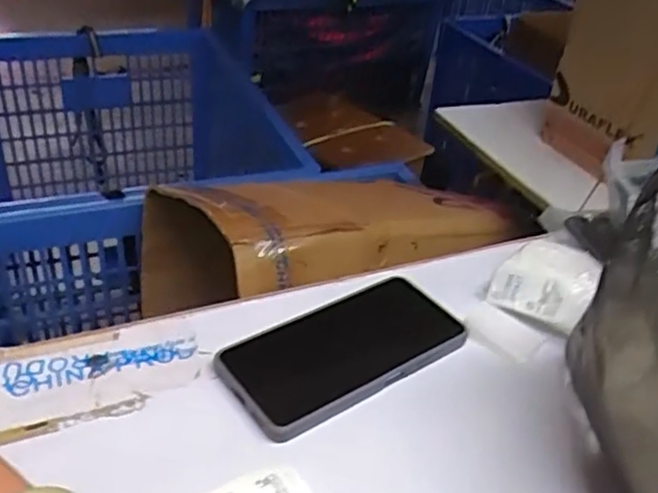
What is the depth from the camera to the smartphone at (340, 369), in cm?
45.2
